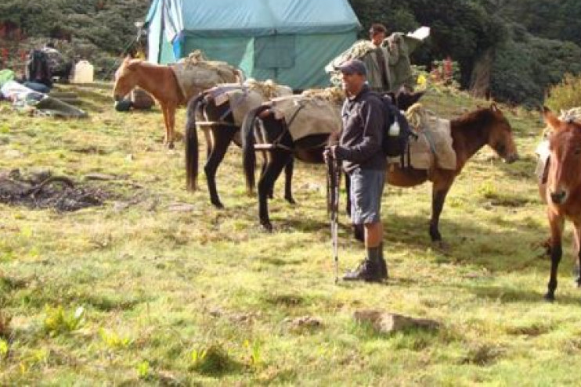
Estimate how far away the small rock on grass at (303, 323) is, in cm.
602.3
